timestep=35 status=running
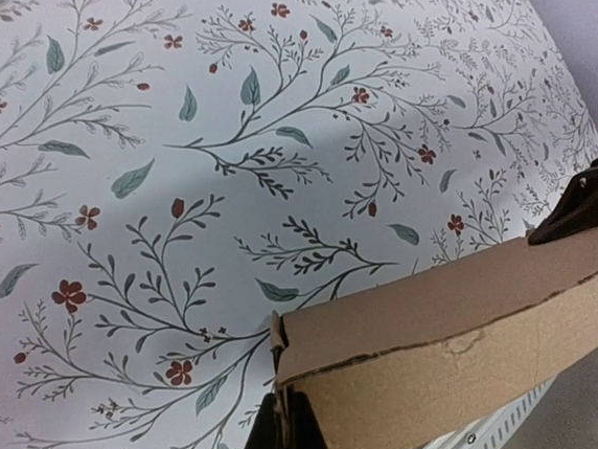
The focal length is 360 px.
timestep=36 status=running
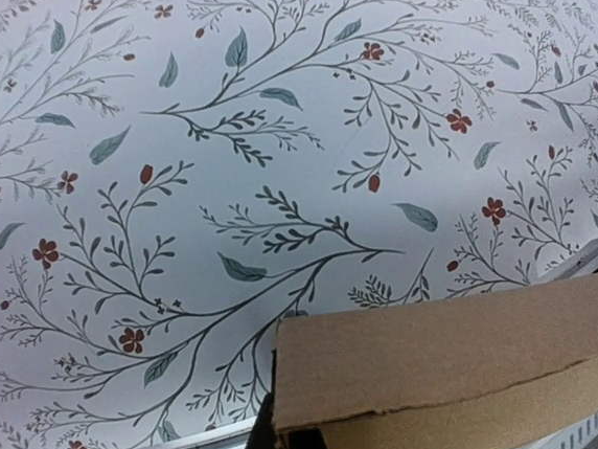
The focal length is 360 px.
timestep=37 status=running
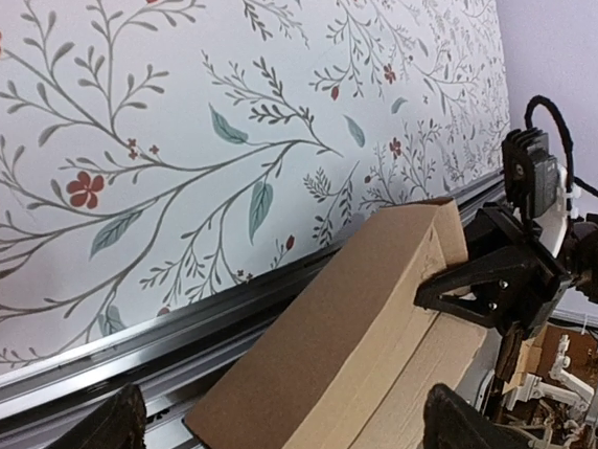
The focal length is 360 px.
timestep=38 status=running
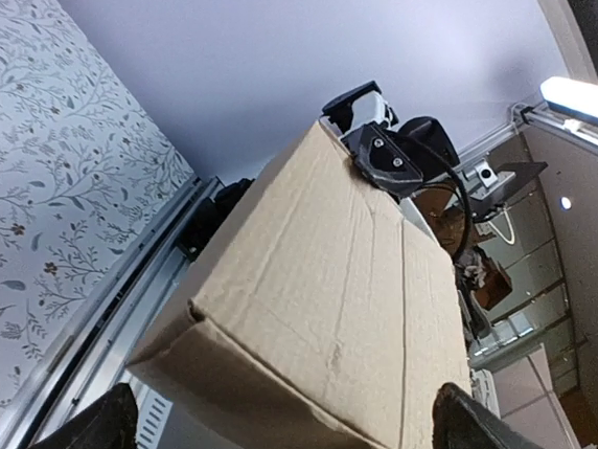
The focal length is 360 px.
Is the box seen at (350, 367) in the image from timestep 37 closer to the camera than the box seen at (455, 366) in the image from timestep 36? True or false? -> False
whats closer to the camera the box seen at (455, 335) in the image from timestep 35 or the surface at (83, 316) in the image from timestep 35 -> The box seen at (455, 335) in the image from timestep 35
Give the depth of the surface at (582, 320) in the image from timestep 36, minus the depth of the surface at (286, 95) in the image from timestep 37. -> -4.2 inches
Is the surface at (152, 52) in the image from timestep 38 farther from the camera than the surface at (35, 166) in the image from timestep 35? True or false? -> True
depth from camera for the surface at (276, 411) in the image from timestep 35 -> 3.2 inches
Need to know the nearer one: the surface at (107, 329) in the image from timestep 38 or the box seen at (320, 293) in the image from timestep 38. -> The box seen at (320, 293) in the image from timestep 38
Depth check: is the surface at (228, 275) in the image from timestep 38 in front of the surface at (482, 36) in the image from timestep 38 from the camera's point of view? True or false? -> True
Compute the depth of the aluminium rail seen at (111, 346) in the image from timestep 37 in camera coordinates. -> 5.8 inches
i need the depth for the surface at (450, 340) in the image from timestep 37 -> 9.2 inches
